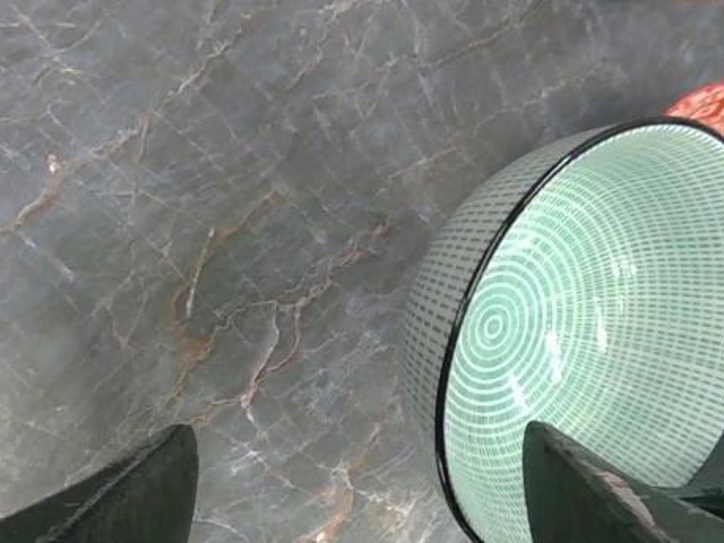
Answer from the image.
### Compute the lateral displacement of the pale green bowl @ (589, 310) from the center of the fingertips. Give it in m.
right: 0.069 m

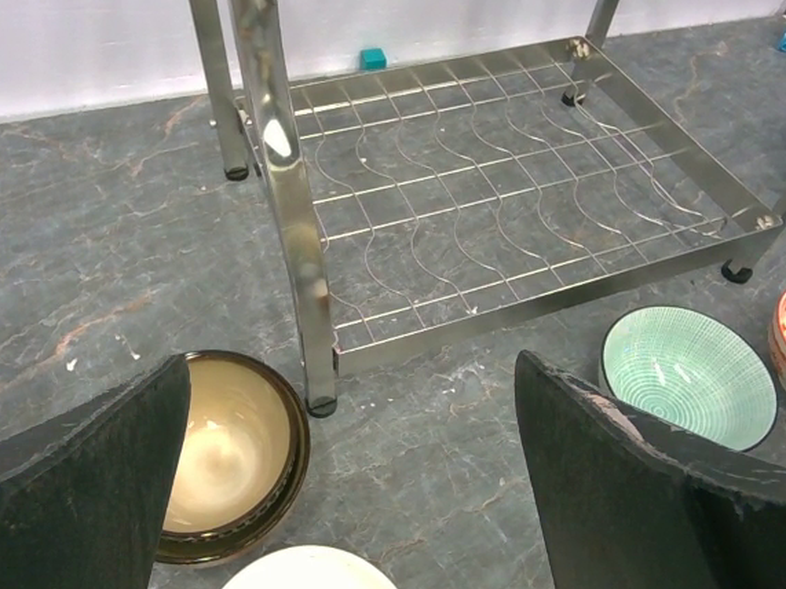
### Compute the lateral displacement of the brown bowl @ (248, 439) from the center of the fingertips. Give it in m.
left: 0.068 m

